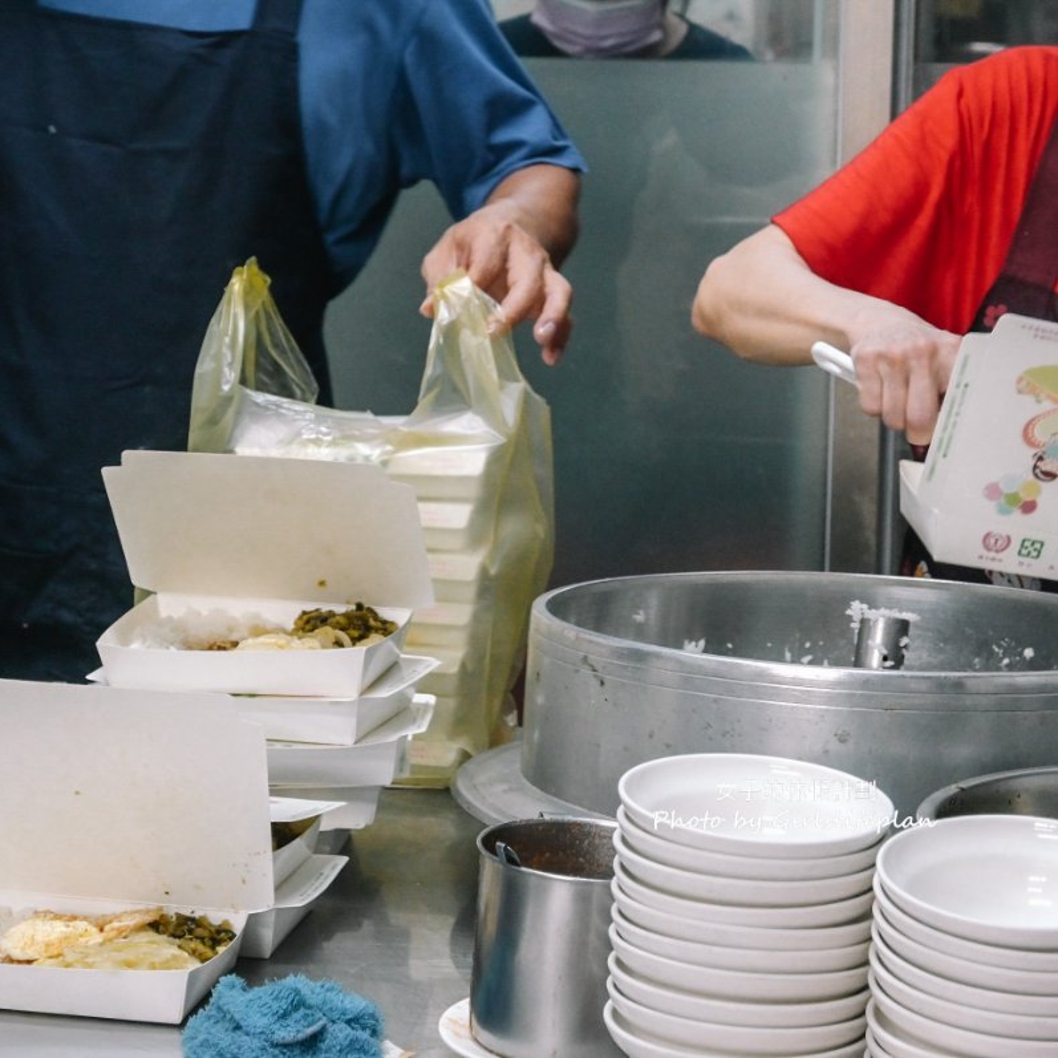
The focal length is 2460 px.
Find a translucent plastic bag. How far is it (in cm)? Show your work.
Pixel: (446, 471)
Edges: (251, 262), (522, 661)
Size in pixels = √((522 − 251)² + (661 − 262)²) = 482 px
Actual size ≈ 31.8 cm
Distance from the camera = focal length × actual size / size in pixels = 2460 × 31.8 / 482 = 162.3 cm
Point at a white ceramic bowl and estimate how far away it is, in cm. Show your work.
Pixel: (754, 805)
Edges: (617, 789), (890, 821)
Size in pixels = √((890 − 617)² + (821 − 789)²) = 275 px
Actual size ≈ 13.2 cm
Distance from the camera = focal length × actual size / size in pixels = 2460 × 13.2 / 275 = 118.1 cm
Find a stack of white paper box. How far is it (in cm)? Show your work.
Pixel: (274, 580)
Edges: (169, 454), (400, 771)
Size in pixels = √((400 − 169)² + (771 − 454)²) = 392 px
Actual size ≈ 23.9 cm
Distance from the camera = focal length × actual size / size in pixels = 2460 × 23.9 / 392 = 150.0 cm
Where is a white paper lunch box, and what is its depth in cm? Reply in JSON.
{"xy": [88, 835], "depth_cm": 133.6}
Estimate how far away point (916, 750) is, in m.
1.285
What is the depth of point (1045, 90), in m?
1.766
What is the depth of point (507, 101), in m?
2.047
